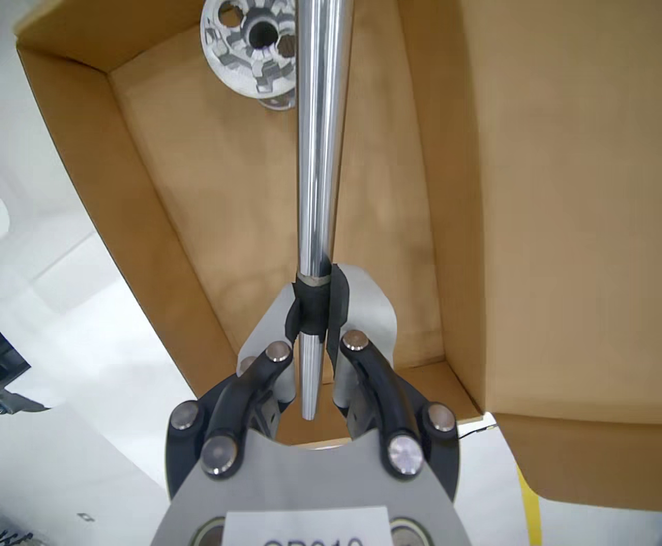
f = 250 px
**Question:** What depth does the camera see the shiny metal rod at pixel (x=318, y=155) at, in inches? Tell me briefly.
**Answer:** The depth is 3.2 inches.

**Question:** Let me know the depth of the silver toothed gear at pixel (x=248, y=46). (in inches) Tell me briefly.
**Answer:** 4.4 inches from the camera.

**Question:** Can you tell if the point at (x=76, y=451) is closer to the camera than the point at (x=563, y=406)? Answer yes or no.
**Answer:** No.

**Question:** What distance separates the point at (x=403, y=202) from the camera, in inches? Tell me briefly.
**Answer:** Depth: 7.4 inches.

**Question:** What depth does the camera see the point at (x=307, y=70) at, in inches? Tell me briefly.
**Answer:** 2.7 inches.

